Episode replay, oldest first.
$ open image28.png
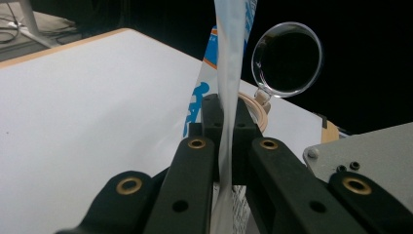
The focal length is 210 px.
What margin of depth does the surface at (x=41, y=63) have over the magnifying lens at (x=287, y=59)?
0.123 m

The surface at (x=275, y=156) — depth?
0.071 m

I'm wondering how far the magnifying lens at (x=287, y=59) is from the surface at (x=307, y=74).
0.031 m

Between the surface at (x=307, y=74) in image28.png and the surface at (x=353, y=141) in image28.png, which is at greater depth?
The surface at (x=307, y=74) in image28.png

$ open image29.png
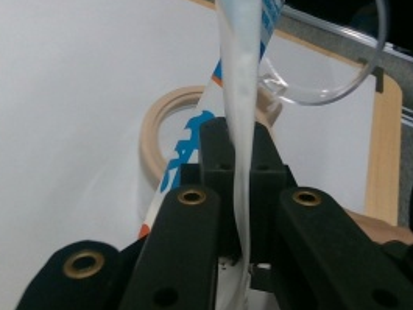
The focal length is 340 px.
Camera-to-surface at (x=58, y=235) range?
0.241 m

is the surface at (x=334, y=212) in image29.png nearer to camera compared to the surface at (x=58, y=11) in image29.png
Yes

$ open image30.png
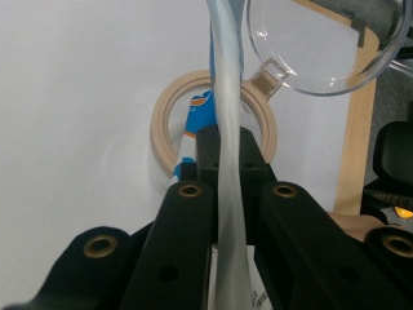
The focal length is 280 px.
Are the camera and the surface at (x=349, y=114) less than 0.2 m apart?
No

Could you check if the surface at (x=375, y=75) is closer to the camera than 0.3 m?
Yes

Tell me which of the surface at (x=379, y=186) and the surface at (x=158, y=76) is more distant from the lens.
The surface at (x=379, y=186)

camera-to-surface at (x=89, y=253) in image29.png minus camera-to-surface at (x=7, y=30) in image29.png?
-0.263 m

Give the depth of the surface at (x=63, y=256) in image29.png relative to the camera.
0.062 m

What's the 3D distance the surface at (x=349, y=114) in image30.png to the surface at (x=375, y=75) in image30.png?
0.208 m

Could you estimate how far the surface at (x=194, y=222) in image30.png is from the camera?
0.066 m

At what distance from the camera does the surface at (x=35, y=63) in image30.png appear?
0.251 m

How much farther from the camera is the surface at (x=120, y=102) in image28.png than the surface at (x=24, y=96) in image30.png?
0.094 m

